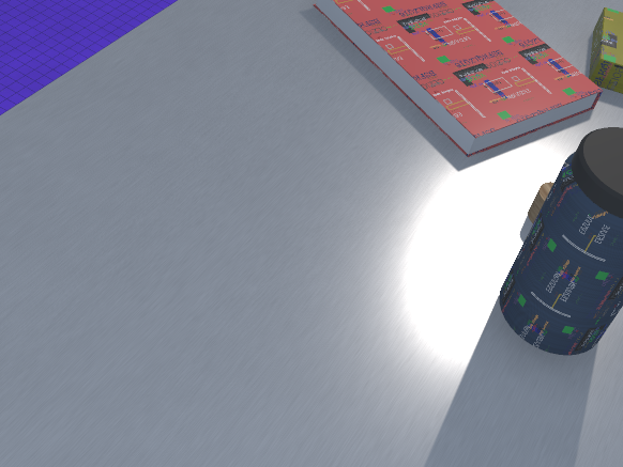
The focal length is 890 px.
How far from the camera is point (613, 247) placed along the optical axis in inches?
19.53

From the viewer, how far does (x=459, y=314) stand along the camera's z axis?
1.929ft

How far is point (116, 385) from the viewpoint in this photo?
511mm

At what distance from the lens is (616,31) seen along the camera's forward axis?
80.9 centimetres

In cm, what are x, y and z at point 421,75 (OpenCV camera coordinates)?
(9.0, -13.0, 72.4)

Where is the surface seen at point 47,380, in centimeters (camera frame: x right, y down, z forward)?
(-14.8, 8.3, 50.6)

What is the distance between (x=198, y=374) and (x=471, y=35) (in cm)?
41.4

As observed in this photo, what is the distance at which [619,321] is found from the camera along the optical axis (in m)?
0.61

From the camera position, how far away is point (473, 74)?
737 millimetres

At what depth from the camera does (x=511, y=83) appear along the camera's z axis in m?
0.74

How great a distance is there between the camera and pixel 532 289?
0.55 meters

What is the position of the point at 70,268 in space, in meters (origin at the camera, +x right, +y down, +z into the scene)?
(-0.151, 0.022, 0.561)

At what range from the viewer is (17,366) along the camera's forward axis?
50.9 cm
